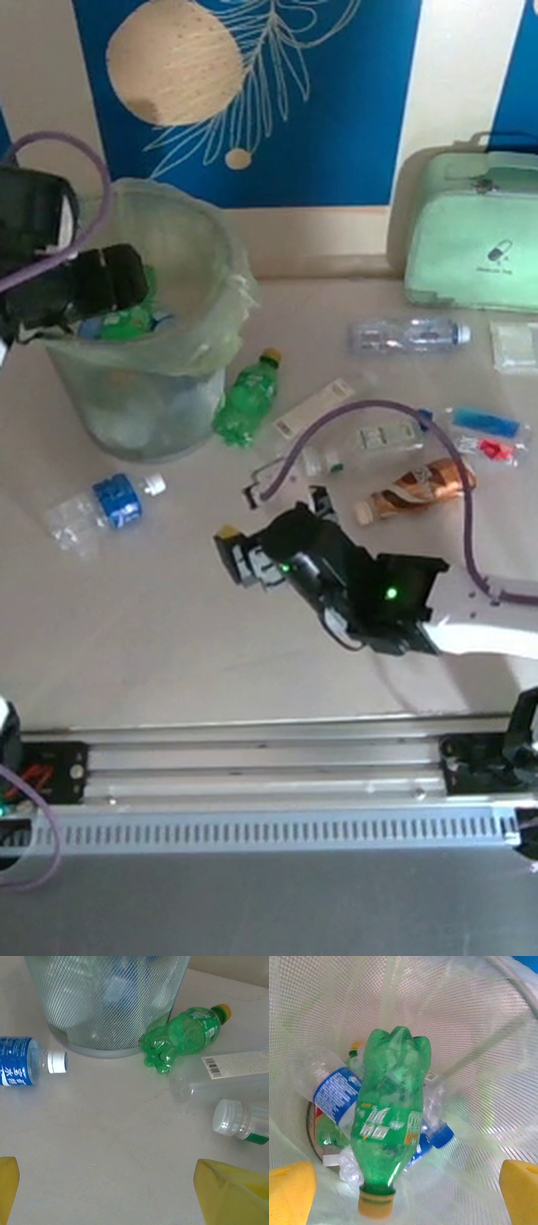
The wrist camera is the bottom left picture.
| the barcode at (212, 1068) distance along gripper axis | 16.7cm |
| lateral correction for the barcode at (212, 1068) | right |
